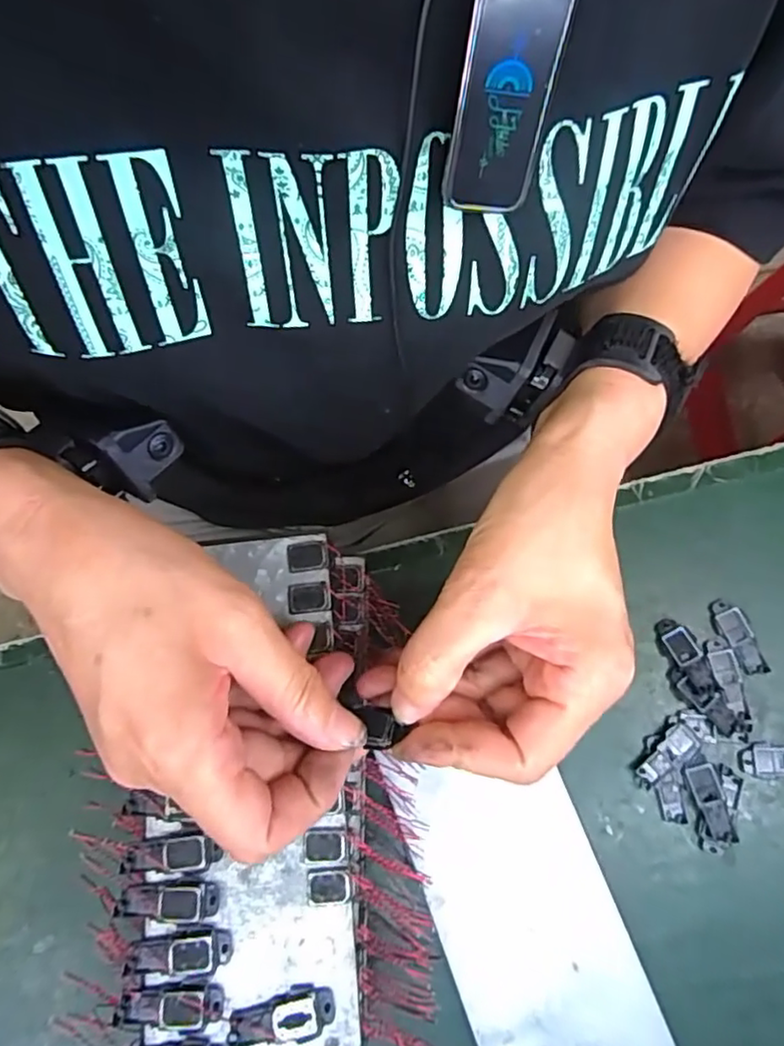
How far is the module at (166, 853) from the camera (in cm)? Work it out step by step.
Opposite edges: (123, 857), (222, 855)
Actual span: about 3.9 cm
Span in pixels = sqrt((222 - 123)^2 + (857 - 855)^2) = 99 px
Focal length: about 630 px
Distance = focal length * actual span / span in pixels = 630 * 3.9 / 99 = 24.8 cm
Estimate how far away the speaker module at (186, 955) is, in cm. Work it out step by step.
Opposite edges: (127, 967), (232, 945)
Actual span: about 4.1 cm
Span in pixels = sqrt((232 - 127)^2 + (967 - 945)^2) = 107 px
Distance = focal length * actual span / span in pixels = 630 * 4.1 / 107 = 24.1 cm
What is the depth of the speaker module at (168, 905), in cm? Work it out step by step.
Opposite edges: (117, 907), (219, 900)
Actual span: about 4.0 cm
Span in pixels = sqrt((219 - 117)^2 + (907 - 900)^2) = 102 px
Distance = focal length * actual span / span in pixels = 630 * 4.0 / 102 = 24.7 cm
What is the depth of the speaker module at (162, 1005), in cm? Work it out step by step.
Opposite edges: (118, 1008), (223, 1008)
Actual span: about 3.9 cm
Span in pixels = 223 - 118 = 105 px
Distance = focal length * actual span / span in pixels = 630 * 3.9 / 105 = 23.4 cm
